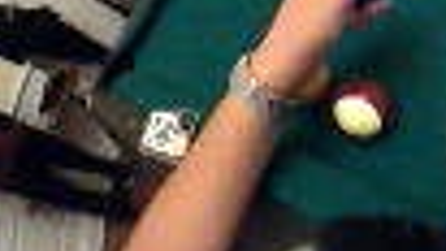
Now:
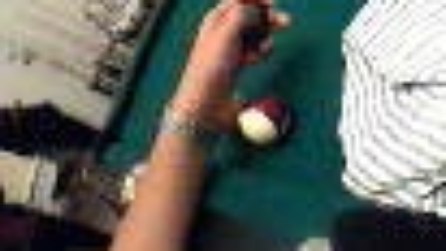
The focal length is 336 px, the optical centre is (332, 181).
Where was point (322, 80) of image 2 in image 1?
[428, 76]
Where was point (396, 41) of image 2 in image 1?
out of view
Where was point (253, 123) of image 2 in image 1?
[358, 114]
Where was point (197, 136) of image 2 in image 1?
[282, 119]
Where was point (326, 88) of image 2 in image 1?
[434, 90]
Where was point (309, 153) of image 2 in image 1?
[410, 164]
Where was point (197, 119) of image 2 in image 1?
[288, 100]
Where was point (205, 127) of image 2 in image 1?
[295, 111]
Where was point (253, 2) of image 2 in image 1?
out of view
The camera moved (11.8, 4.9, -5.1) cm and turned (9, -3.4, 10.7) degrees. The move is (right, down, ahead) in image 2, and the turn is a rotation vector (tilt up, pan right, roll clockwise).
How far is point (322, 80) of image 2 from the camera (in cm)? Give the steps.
In image 1: (428, 76)
Lens distortion: too large to triangulate
Depth ≈ 38.0 cm
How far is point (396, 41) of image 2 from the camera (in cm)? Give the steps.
In image 1: out of view, so can't triangulate
Depth ≈ 28.7 cm
